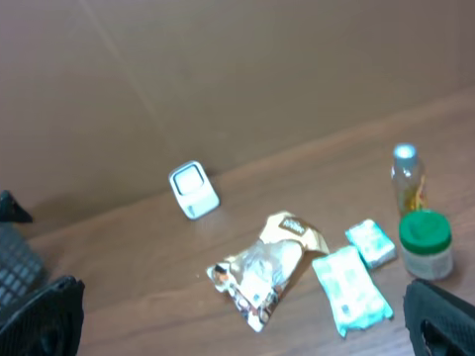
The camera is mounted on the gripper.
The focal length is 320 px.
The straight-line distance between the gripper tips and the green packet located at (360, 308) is 16.6 inches.
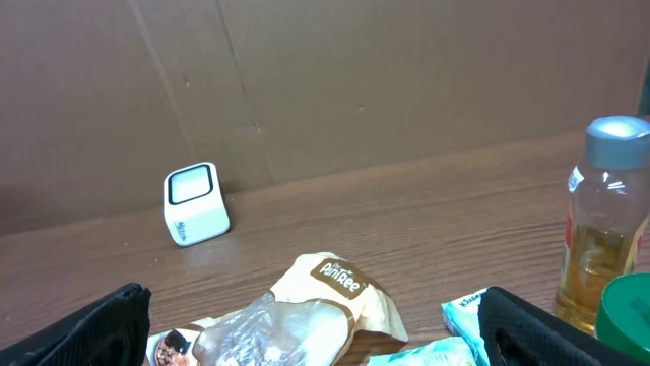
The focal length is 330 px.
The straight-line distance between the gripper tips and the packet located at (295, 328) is 8.4 inches.
